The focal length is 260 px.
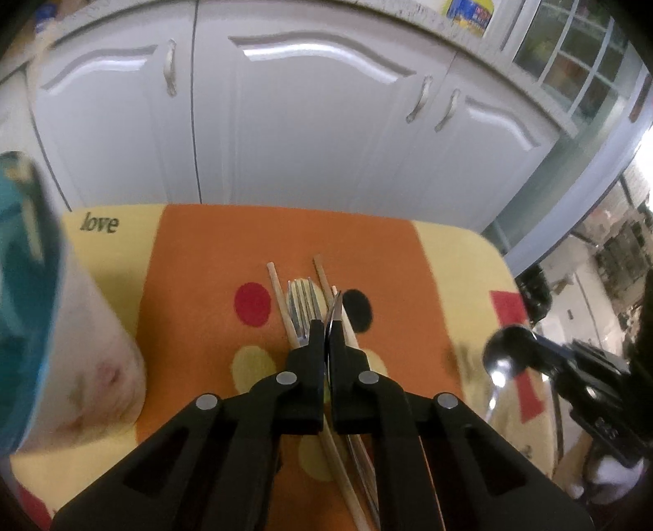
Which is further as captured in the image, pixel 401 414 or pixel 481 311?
pixel 481 311

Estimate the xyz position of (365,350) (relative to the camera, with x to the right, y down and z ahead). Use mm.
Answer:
(29, 64, 182)

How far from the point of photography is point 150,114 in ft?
1.083

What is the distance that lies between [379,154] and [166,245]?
45.8 cm

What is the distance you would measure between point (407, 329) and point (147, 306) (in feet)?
0.687

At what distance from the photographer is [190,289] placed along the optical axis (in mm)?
174

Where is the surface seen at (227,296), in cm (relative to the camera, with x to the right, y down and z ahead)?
(-7.4, 2.3, 17.9)

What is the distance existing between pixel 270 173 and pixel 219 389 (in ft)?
1.537

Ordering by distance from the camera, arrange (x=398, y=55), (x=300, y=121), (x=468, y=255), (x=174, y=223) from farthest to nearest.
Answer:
(x=300, y=121)
(x=398, y=55)
(x=468, y=255)
(x=174, y=223)

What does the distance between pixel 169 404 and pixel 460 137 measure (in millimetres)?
648

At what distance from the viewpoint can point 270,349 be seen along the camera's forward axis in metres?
0.166

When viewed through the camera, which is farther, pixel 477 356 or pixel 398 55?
pixel 398 55

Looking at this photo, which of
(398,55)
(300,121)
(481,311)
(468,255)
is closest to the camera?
(481,311)

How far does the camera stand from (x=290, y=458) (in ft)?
0.417

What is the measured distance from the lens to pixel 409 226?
0.894 feet

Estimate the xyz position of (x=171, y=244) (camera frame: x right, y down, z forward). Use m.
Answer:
(-0.133, -0.019, 0.189)

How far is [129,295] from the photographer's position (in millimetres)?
155

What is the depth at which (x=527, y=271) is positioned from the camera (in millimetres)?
649

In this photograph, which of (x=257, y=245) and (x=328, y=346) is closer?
(x=328, y=346)

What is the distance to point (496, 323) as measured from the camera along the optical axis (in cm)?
23.1

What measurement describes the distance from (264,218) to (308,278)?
7.3 centimetres

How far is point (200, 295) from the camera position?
0.174 metres

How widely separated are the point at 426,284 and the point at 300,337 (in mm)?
134
